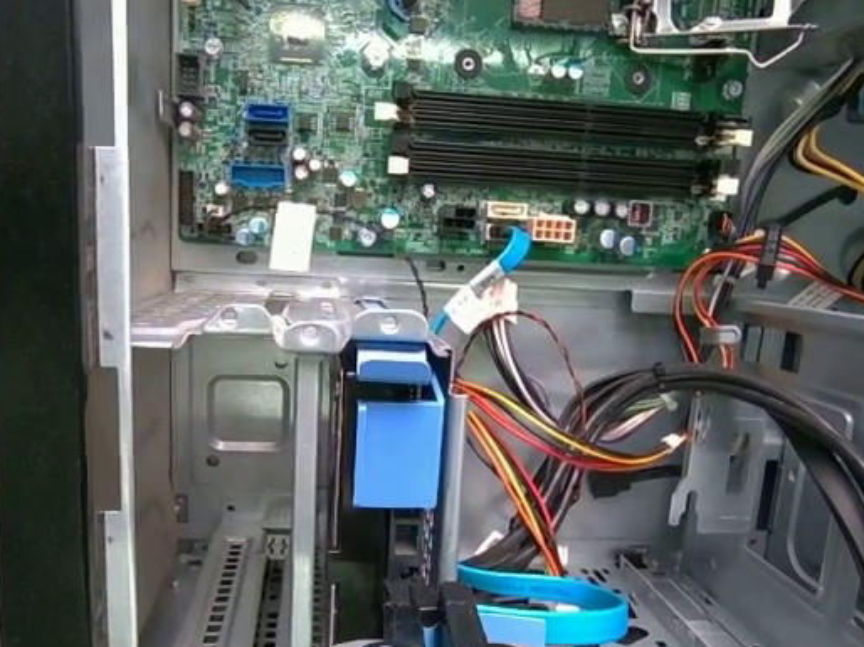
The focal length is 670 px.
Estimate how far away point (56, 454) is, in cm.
13.6
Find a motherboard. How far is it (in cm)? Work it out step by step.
Location: (441, 96)
Edge pixels: (175, 93), (740, 108)
Span in the image = sqrt((740 - 175)^2 + (108 - 93)^2) = 565 px
True span ≈ 24.7 cm
Distance from the camera = focal length * true span / span in the image = 670 * 24.7 / 565 = 29.3 cm
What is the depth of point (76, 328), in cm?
13.3
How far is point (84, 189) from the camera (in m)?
0.13
